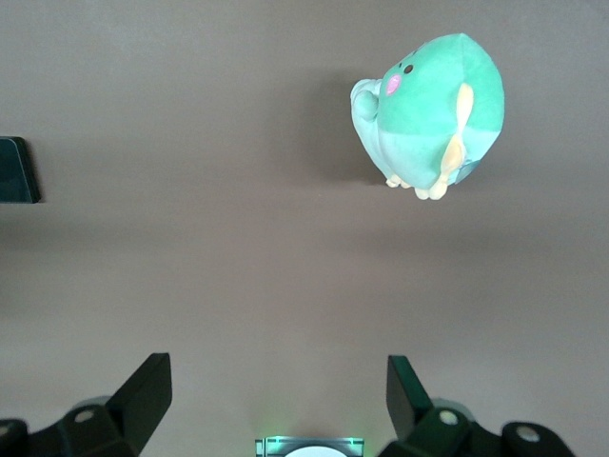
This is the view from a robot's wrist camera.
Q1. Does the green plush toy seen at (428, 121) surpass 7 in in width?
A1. No.

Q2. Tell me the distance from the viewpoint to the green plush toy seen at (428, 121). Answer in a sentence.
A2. The distance from the camera to the green plush toy seen at (428, 121) is 28.9 cm.

